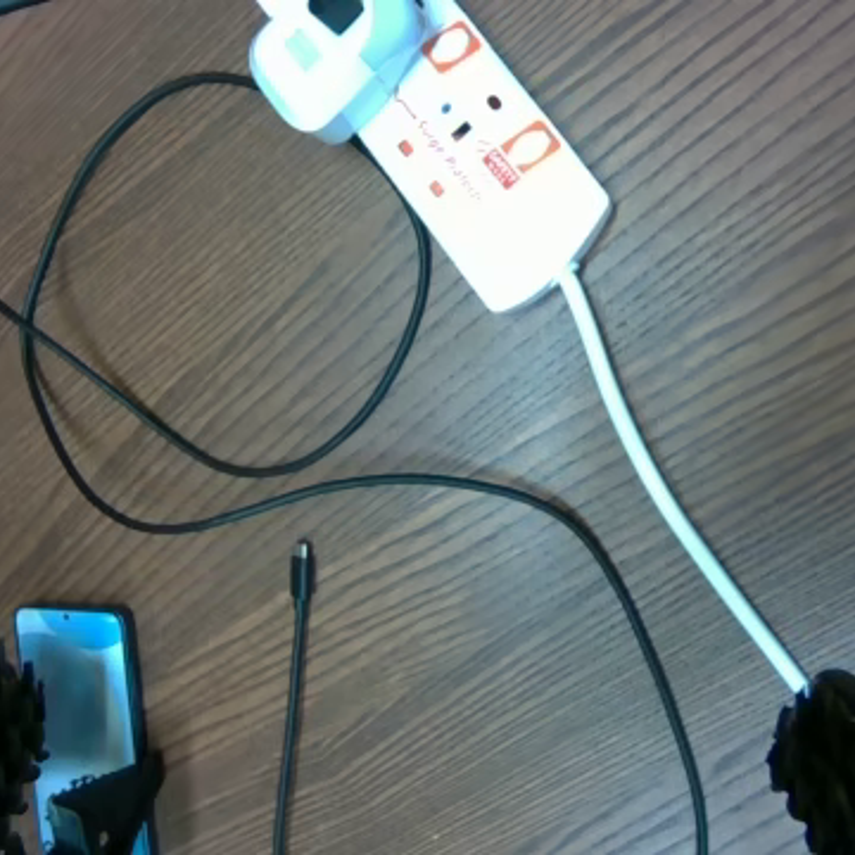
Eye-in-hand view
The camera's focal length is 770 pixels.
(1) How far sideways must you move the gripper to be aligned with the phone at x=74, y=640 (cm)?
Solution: 19.5 left
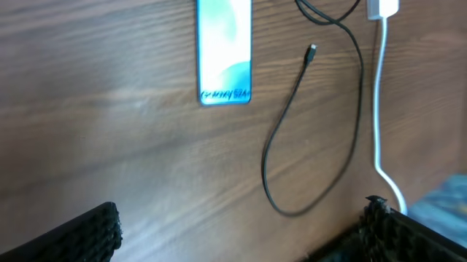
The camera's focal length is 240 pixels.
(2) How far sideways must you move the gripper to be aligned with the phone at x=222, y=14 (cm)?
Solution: 1.4 left
